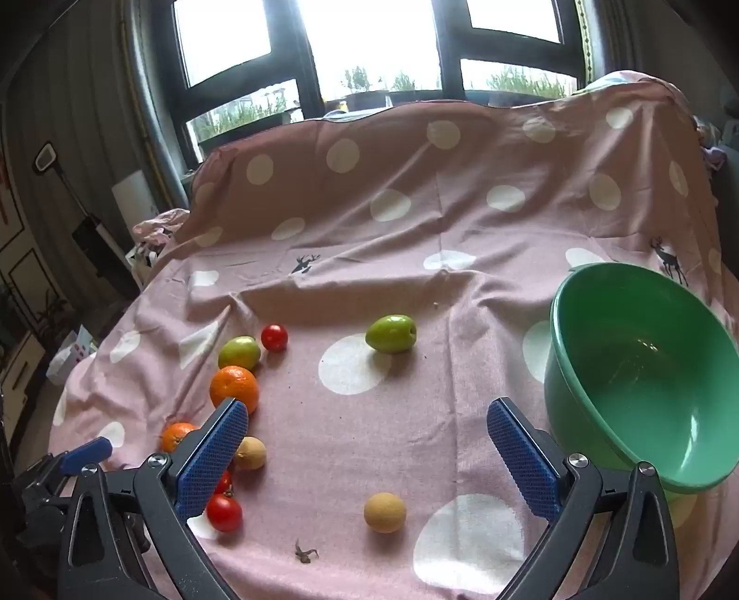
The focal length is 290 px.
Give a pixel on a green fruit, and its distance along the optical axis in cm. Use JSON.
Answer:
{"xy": [391, 333], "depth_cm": 24.6}

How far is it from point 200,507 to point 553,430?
0.199 metres

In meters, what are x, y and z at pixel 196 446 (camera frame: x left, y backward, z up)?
(0.057, -0.072, -0.047)

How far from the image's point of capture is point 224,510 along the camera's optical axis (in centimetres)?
13.8

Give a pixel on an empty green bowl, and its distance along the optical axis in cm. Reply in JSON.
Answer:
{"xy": [571, 323], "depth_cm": 19.9}

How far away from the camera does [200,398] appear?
23.4 cm

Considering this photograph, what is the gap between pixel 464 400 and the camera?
186 mm

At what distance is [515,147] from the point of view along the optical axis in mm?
441

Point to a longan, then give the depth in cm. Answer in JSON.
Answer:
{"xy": [384, 512], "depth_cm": 13.3}

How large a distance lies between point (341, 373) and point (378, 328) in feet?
0.173

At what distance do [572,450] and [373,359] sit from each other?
0.183 m

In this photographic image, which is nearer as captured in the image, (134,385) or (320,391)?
(320,391)

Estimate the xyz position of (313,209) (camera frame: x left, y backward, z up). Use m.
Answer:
(0.108, -0.531, 0.176)

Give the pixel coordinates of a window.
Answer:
(370, 44)

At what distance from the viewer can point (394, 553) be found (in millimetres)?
123

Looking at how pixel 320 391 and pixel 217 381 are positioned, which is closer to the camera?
pixel 217 381

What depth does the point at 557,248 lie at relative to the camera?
1.116 feet

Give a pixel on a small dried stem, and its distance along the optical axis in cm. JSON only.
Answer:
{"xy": [305, 554], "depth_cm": 12.6}

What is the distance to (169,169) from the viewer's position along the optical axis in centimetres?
89.1

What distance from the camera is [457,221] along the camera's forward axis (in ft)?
1.377

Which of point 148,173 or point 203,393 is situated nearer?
point 203,393

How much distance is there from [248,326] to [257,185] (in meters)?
0.387
